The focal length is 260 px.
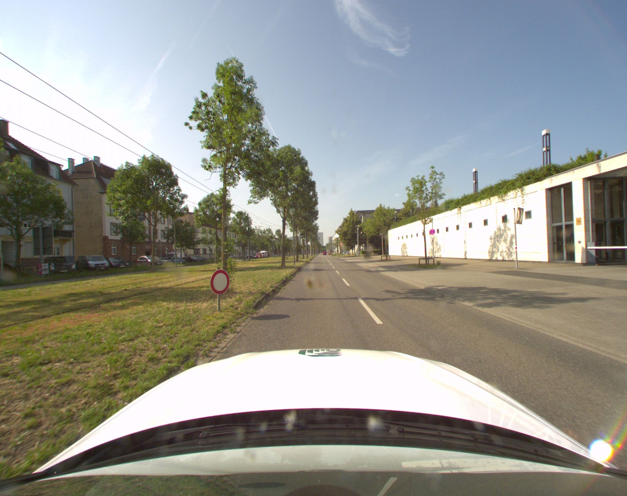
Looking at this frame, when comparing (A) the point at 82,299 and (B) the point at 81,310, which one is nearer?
(B) the point at 81,310

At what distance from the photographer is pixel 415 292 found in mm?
9286

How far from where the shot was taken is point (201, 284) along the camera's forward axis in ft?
37.1

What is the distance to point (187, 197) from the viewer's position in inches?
919

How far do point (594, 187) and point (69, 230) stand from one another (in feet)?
179

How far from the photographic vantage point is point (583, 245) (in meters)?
14.8

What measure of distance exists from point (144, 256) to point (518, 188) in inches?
2299

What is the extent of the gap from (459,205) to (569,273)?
18.0 metres

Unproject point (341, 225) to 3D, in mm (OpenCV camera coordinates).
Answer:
(7323, -5810, 67791)

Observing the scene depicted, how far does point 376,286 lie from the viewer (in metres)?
11.1

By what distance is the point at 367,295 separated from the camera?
863 cm

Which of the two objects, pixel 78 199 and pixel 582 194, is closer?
pixel 582 194

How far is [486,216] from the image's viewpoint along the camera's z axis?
920 inches

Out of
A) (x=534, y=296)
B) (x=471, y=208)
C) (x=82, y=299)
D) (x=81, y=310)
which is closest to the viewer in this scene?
(x=81, y=310)

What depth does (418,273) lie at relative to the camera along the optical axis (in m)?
15.7

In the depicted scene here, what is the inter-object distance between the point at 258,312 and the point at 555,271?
14.4 m

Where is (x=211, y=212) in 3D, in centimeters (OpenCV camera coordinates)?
(-1295, -437, 3307)

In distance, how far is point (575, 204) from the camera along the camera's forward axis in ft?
49.6

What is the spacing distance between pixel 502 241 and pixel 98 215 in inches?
2169

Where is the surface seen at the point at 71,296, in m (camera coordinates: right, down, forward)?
(-8.27, 1.66, 8.94)

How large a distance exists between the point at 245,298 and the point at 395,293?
17.0 ft

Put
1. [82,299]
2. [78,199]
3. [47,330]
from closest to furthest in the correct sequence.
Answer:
[47,330] → [82,299] → [78,199]

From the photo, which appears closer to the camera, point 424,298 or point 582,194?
point 424,298
